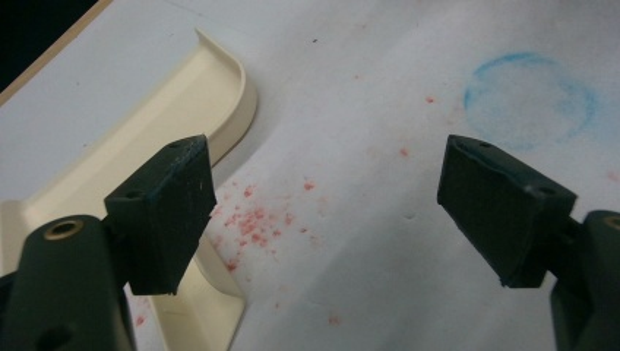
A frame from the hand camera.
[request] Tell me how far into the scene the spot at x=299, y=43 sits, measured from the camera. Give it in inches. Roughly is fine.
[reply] ~8in.
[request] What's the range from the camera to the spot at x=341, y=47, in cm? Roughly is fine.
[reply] ~18cm.
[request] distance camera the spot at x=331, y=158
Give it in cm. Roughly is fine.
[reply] ~15cm.
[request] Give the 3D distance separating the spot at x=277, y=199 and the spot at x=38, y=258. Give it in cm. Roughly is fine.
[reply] ~10cm.
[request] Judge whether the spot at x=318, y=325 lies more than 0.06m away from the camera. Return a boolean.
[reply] True
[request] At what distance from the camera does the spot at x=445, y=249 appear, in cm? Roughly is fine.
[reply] ~12cm.
